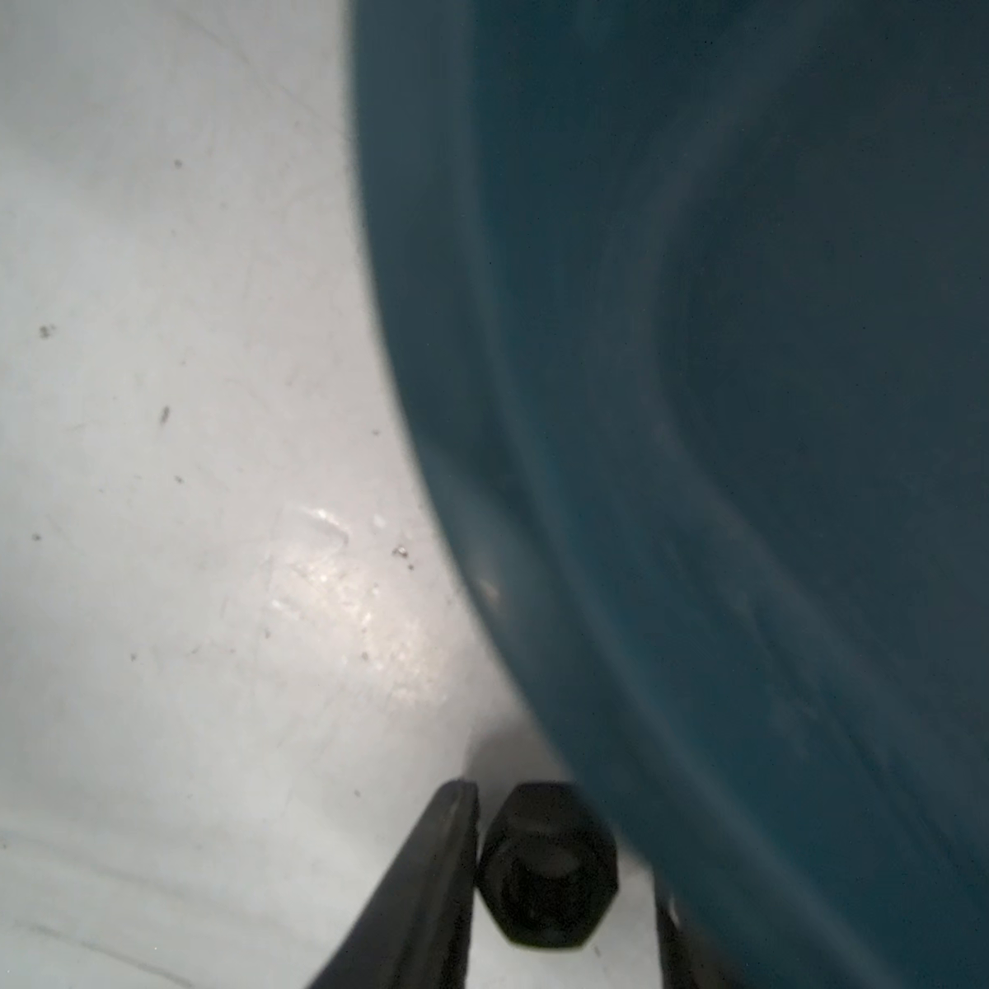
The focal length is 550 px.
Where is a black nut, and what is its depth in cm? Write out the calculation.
Pixel: (549, 853)
Opposite edges: (479, 865), (616, 865)
Span in pixels = 616 - 479 = 137 px
Physical span ≈ 2.1 cm
Distance from the camera = focal length * physical span / span in pixels = 550 * 2.1 / 137 = 8.4 cm
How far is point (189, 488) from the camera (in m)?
0.094
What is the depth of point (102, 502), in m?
0.095
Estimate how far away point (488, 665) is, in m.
0.096
